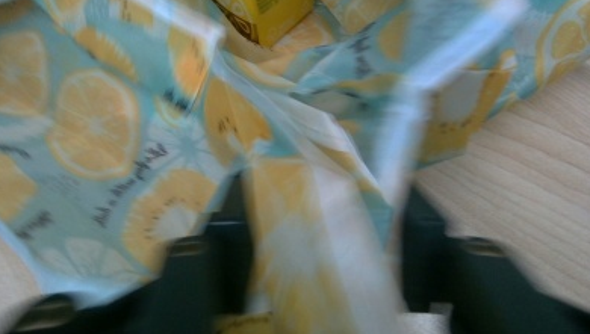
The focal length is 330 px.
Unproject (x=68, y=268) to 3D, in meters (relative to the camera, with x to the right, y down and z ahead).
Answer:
(-0.085, 0.038, 0.120)

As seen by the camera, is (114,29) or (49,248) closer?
(49,248)

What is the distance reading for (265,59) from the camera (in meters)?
0.166

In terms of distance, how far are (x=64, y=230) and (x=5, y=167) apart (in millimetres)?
51

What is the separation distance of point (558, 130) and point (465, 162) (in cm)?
4.7

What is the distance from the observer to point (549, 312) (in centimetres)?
5.3

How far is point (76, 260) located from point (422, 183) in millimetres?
143

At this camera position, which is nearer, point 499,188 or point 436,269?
point 436,269

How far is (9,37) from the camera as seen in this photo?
178 mm

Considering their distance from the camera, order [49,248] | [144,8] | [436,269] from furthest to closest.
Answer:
[144,8]
[49,248]
[436,269]

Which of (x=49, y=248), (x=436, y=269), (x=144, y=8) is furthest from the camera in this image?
(x=144, y=8)

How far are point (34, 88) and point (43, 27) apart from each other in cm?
3.7

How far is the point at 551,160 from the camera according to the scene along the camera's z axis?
146 mm

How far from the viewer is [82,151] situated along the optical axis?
0.488ft

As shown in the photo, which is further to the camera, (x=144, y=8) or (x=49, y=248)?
(x=144, y=8)

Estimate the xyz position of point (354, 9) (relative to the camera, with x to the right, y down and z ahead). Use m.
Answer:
(0.029, -0.077, 0.161)

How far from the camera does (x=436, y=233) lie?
2.91 inches

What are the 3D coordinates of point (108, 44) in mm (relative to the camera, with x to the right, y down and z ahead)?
(-94, -61, 163)

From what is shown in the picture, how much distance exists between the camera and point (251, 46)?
6.58 inches

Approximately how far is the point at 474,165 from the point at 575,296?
6.0 centimetres

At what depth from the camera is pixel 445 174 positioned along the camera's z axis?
14.6 centimetres

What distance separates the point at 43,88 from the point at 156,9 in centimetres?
7.9

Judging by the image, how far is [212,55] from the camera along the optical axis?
0.429 feet
